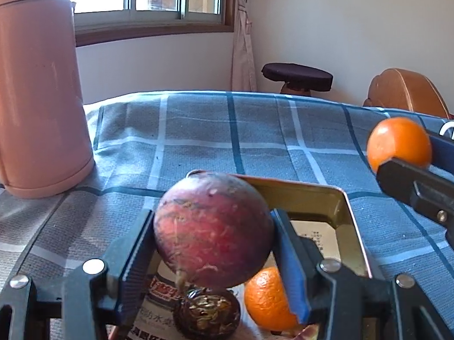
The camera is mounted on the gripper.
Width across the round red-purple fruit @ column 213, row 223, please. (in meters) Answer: Around 0.048 m across.
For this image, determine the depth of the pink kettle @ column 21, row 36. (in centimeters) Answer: Somewhere near 19.8 cm.
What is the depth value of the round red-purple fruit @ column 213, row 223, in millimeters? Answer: Roughly 91 mm from the viewpoint.
